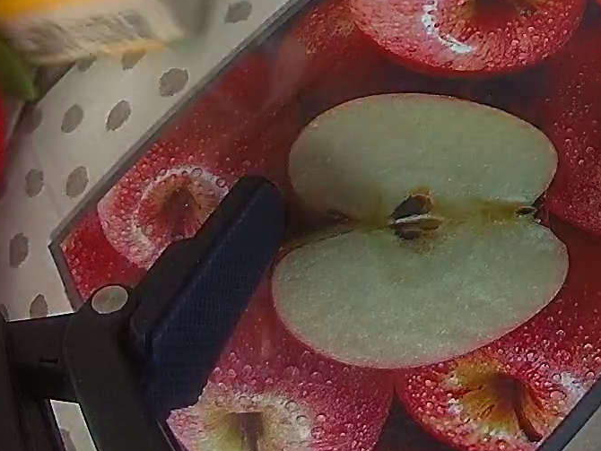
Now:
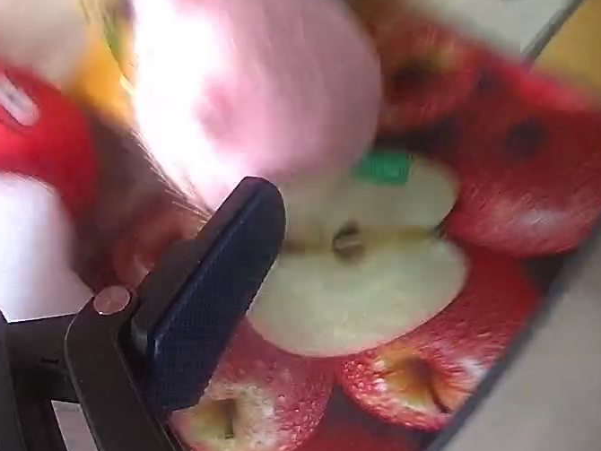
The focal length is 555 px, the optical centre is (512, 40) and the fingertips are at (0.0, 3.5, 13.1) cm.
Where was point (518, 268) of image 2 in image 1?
out of view
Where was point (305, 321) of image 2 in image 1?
[356, 320]
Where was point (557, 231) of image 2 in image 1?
out of view
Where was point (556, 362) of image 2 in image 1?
out of view
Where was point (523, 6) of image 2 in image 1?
out of view
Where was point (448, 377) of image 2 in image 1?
[541, 397]
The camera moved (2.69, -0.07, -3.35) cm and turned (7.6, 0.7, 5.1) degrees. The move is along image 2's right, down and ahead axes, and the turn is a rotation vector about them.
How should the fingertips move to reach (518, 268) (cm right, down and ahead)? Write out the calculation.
Match in image 1: out of view, so can't triangulate
Depth by eye ~ 13.7 cm
Right of the camera ~ 0.2 cm
Down from the camera ~ 6.0 cm
Offset = (right, down, depth) - fingertips = (0.2, 6.0, 13.7) - (0.0, 3.5, 13.1) = (0.2, 2.5, 0.6) cm
Would the fingertips close on that exact spot? no
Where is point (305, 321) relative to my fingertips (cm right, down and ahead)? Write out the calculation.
Match in image 1: (356, 320)
Lens distortion: too large to triangulate
Depth by eye ~ 12.5 cm
Right of the camera ~ -5.4 cm
Down from the camera ~ 7.4 cm
Offset = (right, down, depth) - fingertips = (-5.4, 7.4, 12.5) - (0.0, 3.5, 13.1) = (-5.4, 3.9, -0.6) cm
Would the fingertips close on that exact spot? no
